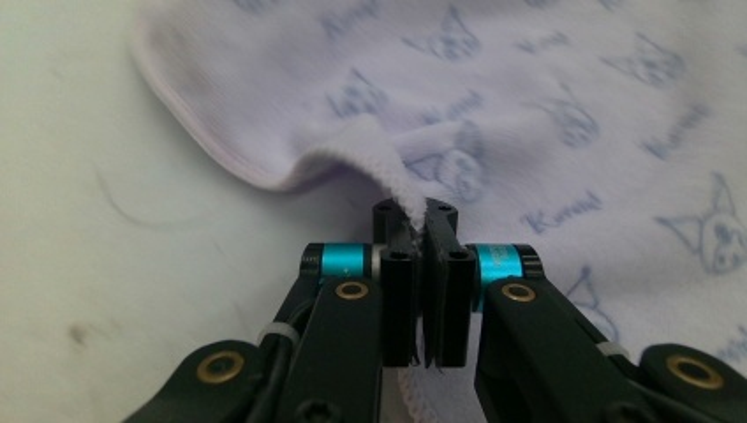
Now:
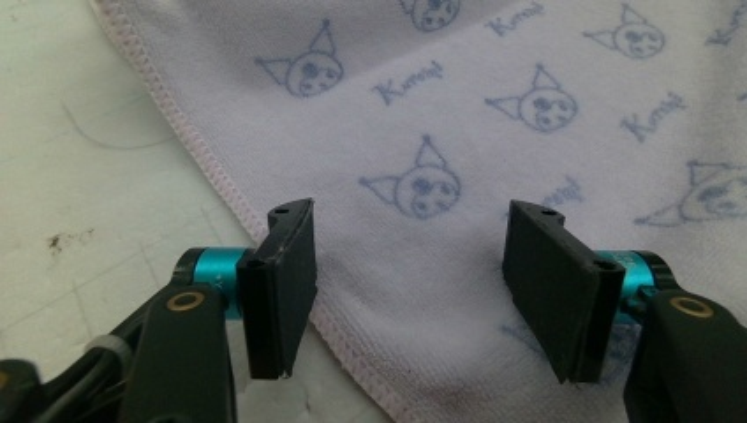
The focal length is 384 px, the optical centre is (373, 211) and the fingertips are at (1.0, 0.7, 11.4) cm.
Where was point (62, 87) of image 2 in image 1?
[98, 150]
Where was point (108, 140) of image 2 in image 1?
[138, 215]
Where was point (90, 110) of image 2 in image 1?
[123, 180]
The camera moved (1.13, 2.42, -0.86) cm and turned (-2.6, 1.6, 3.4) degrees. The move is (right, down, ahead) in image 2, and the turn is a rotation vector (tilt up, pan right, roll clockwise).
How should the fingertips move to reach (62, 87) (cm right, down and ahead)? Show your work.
Same point in image 1: (98, 150)
Lens distortion: small
Without the rotation = (98, 150) rotated by (2.6, -1.6, -3.4) degrees = (76, 148)
Shift in y = 148 − 87 = 61 px
Pixels from centre = 148 − 211 = -63 px
Depth = (focal length × move down − pixels from centre × move ahead) ÷ shift = (384 × 2.42 − (-63) × (-0.86)) ÷ 61 = (929.28 − 54.18) ÷ 61 = 875.1 ÷ 61 = 14.3 cm
Right of the camera = (x − centre x) × depth ÷ focal length = (62 − 373) × 14.3 ÷ 384 = -11.6 cm
Down from the camera = (y − centre y) × depth ÷ focal length = (87 − 211) × 14.3 ÷ 384 = -4.6 cm
From the fingertips = (right, down, depth) − fingertips = (-11.6, -4.6, 14.3) − (1.0, 0.7, 11.4) = (-12.6, -5.3, 2.9) cm
Is that point where the fingertips would close? no
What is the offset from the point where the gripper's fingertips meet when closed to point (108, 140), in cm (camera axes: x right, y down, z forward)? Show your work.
Same point in image 1: (138, 215)
Lens distortion: small
Without the rotation = (138, 215) rotated by (2.6, -1.6, -3.4) degrees = (123, 212)
Shift in y = 212 − 140 = 72 px
Pixels from centre = 212 − 211 = 1 px
Depth = (focal length × move down − pixels from centre × move ahead) ÷ shift = (384 × 2.42 − 1 × (-0.86)) ÷ 72 = (929.28 − (-0.86)) ÷ 72 = 930.14 ÷ 72 = 12.9 cm
Right of the camera = (x − centre x) × depth ÷ focal length = (108 − 373) × 12.9 ÷ 384 = -8.9 cm
Down from the camera = (y − centre y) × depth ÷ focal length = (140 − 211) × 12.9 ÷ 384 = -2.4 cm
From the fingertips = (right, down, depth) − fingertips = (-8.9, -2.4, 12.9) − (1.0, 0.7, 11.4) = (-9.9, -3.1, 1.5) cm
Is that point where the fingertips would close? no
